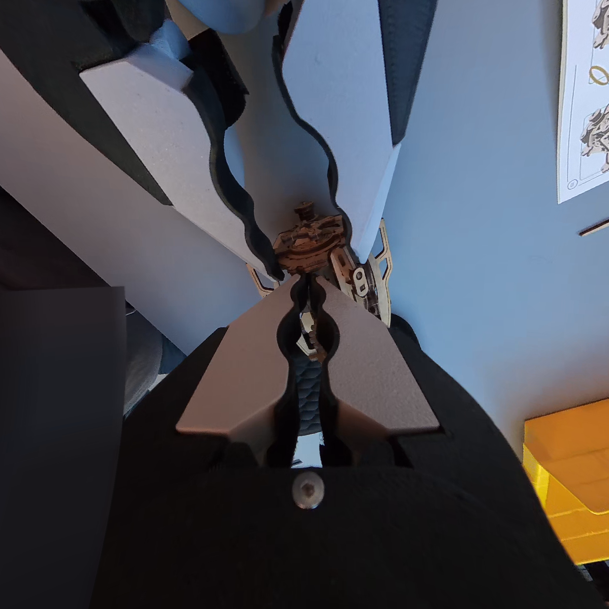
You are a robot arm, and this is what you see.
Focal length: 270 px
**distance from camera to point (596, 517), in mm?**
387 millimeters

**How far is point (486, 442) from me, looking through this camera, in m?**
0.061 meters

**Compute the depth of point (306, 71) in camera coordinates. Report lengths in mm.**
67 millimeters

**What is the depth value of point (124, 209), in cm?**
18.0 centimeters

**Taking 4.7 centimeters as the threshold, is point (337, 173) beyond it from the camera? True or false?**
True

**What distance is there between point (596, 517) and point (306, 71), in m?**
0.636 meters

